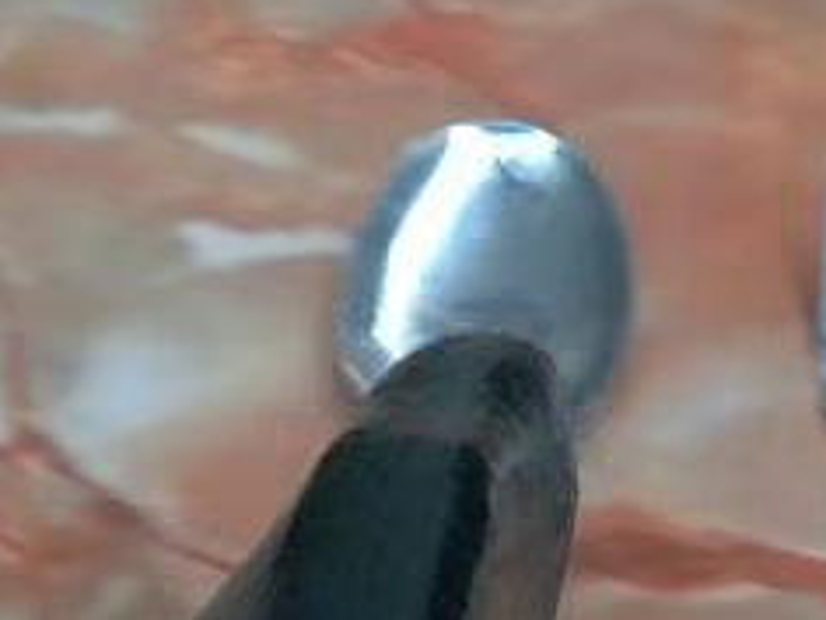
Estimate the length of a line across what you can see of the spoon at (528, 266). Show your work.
True size ≈ 3.8 cm
Edges: (351, 249), (630, 276)
Apparent size = √((630 − 351)² + (276 − 249)²) = 280 px
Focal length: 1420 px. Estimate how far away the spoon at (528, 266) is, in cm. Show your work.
Distance = focal length × true size ÷ apparent size = 1420 × 3.8 ÷ 280 = 19.3 cm
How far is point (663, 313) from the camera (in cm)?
20.6
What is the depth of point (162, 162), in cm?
23.5
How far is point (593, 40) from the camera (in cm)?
26.1
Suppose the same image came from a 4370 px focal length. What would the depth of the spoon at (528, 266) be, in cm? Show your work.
Distance = focal length × true size ÷ apparent size = 4370 × 3.8 ÷ 280 = 59.3 cm
